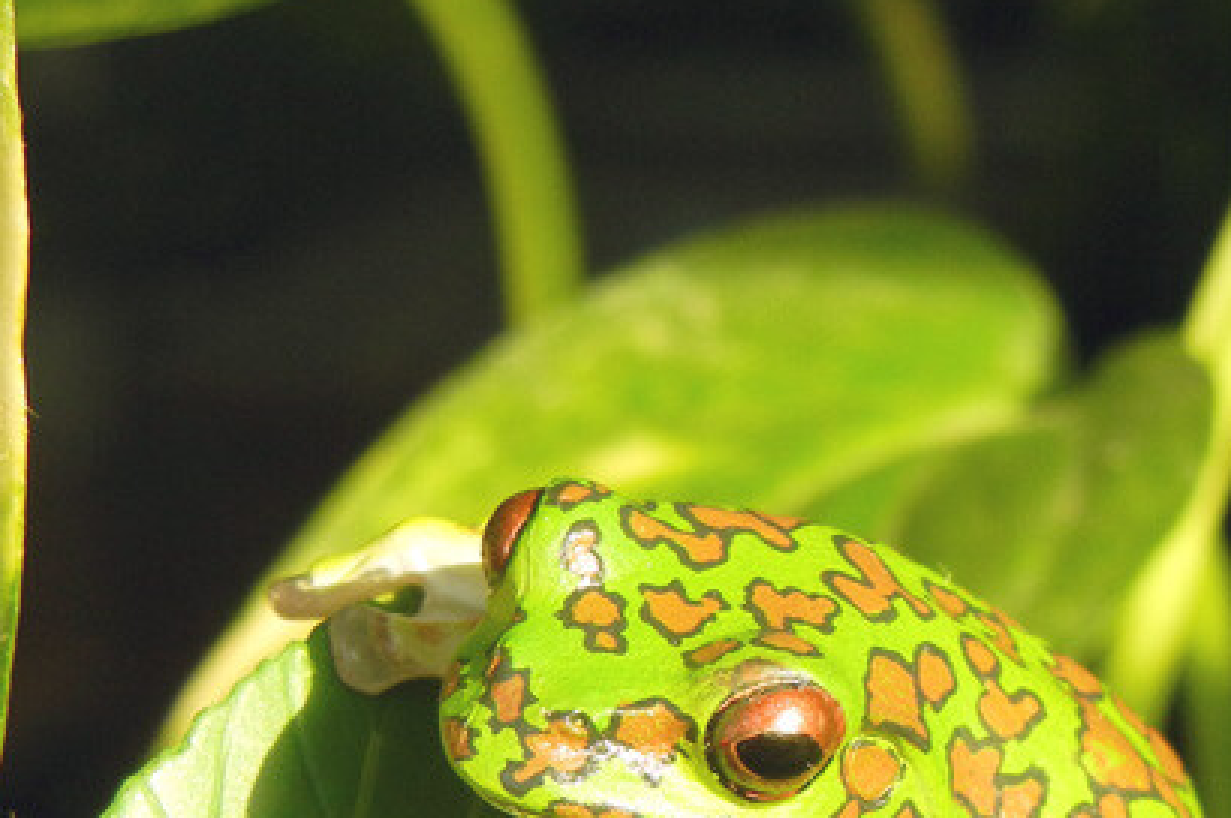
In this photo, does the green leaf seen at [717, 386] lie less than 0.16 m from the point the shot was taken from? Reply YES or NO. NO
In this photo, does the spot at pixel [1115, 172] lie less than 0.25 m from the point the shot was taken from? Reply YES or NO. NO
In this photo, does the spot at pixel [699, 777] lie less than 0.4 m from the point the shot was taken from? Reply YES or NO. YES
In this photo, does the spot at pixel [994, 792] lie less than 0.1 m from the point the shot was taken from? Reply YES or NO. NO
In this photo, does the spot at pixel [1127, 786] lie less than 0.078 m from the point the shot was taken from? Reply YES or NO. NO
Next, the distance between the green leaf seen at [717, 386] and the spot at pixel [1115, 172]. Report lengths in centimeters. 9.2
